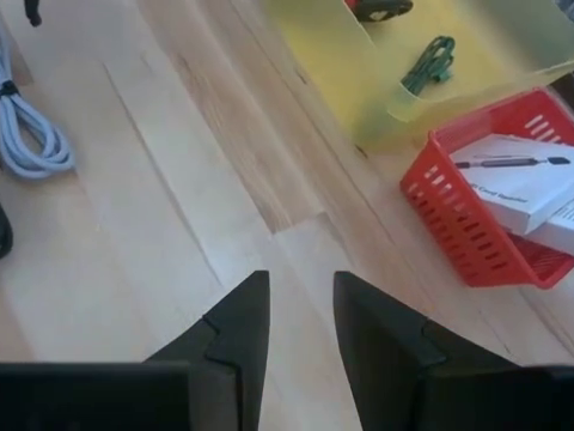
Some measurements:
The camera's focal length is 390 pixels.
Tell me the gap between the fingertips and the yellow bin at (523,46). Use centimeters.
43.2 centimeters
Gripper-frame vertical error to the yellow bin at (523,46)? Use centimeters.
8.2 centimeters up
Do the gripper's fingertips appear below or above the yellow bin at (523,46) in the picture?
below
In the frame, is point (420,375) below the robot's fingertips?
yes
